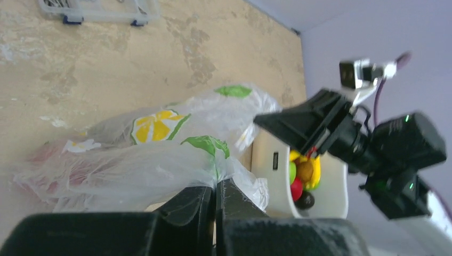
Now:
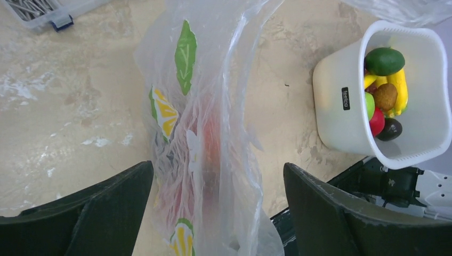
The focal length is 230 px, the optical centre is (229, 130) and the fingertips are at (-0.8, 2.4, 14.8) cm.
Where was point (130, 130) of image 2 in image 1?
[90, 122]
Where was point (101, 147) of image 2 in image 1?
[55, 127]
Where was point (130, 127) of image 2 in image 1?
[92, 120]
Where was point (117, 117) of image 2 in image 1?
[83, 107]
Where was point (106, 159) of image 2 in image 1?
[55, 140]
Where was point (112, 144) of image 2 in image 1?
[68, 128]
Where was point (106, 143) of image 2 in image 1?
[63, 125]
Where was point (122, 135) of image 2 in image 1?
[81, 124]
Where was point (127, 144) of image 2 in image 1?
[82, 134]
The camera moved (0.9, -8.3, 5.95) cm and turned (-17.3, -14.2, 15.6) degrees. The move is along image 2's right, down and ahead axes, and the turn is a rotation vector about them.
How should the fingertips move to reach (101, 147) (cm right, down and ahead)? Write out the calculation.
Match in image 1: (55, 127)
Lens distortion: small
With the camera's turn undone = (55, 127) rotated by (17.3, 14.2, -15.6) degrees = (125, 96)
Shift in y = 96 − 147 = -51 px
Pixels from centre = 96 − 130 = -34 px
Depth = (focal length × move down − pixels from centre × move ahead) / shift = (230 × (-8.3) − (-34) × 5.95) / (-51) = (-1909 − (-202.3)) / (-51) = -1706.7 / (-51) = 33.5 cm
Right of the camera ≈ -18.9 cm
Down from the camera ≈ 2.6 cm
Offset = (right, down, depth) − fingertips = (-18.9, 2.6, 33.5) − (-0.8, 2.4, 14.8) = (-18.1, 0.2, 18.7) cm
If I closed now, would that point be between the fingertips? no
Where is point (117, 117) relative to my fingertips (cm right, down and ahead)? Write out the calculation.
Match in image 1: (83, 107)
Lens distortion: small
With the camera's turn undone = (83, 107) rotated by (17.3, 14.2, -15.6) degrees = (138, 72)
Shift in y = 72 − 117 = -45 px
Pixels from centre = 72 − 130 = -58 px
Depth = (focal length × move down − pixels from centre × move ahead) / shift = (230 × (-8.3) − (-58) × 5.95) / (-45) = (-1909 − (-345.1)) / (-45) = -1563.9 / (-45) = 34.8 cm
Right of the camera ≈ -17.1 cm
Down from the camera ≈ -1.9 cm
Offset = (right, down, depth) − fingertips = (-17.1, -1.9, 34.8) − (-0.8, 2.4, 14.8) = (-16.3, -4.3, 20.0) cm
If I closed now, would that point be between the fingertips? no
